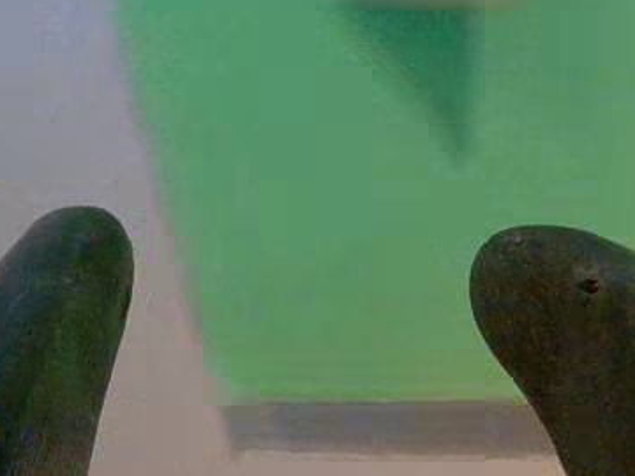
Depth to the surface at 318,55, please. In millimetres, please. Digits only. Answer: 222
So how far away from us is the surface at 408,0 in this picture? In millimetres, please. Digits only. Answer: 204
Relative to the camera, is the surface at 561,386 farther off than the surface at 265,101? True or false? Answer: false
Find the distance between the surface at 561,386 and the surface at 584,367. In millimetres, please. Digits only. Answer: 6
